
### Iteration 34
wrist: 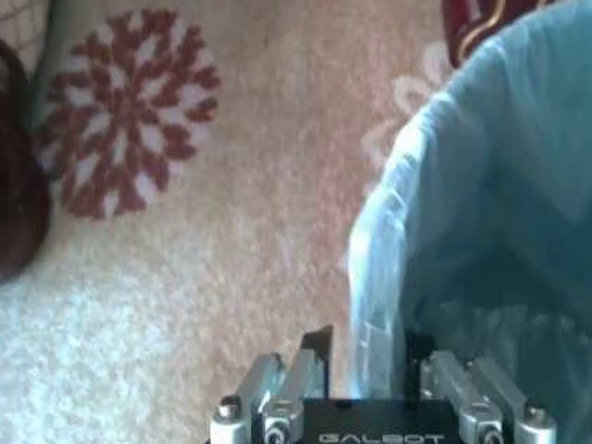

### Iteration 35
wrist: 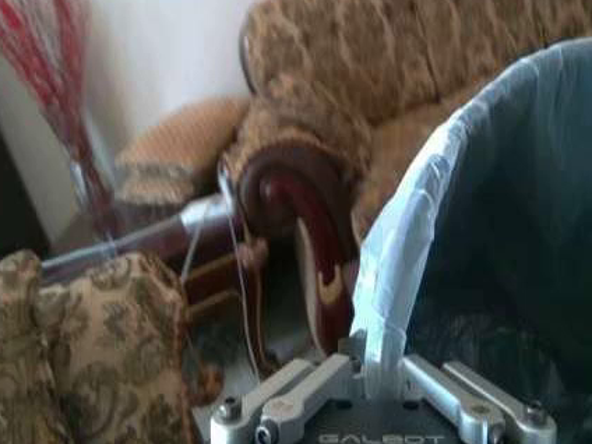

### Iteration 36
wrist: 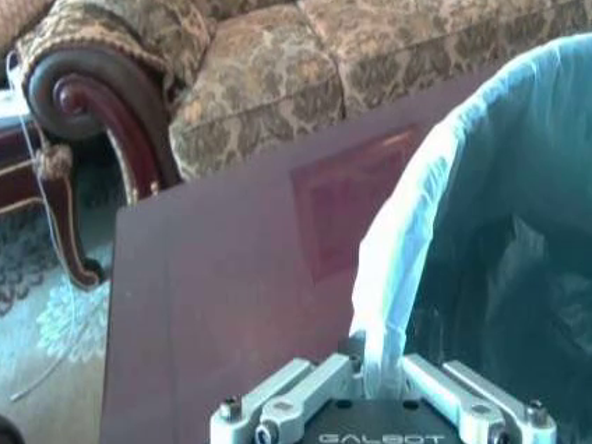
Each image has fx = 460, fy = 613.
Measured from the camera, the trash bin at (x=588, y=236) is 0.29 metres away.
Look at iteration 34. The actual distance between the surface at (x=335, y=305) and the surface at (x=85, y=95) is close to 0.40 metres.
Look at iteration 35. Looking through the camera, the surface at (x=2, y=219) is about 2.07 metres away.
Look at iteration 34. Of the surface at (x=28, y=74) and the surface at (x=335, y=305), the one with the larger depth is the surface at (x=28, y=74).
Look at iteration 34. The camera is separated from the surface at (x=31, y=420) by 0.52 metres.
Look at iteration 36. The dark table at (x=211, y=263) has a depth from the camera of 0.81 metres.
